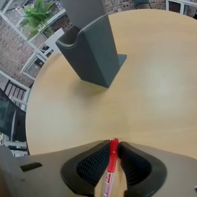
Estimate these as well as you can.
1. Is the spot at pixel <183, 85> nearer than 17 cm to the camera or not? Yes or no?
Yes.
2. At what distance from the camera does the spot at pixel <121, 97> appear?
11.5 cm.
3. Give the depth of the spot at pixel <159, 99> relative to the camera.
8.6 cm.
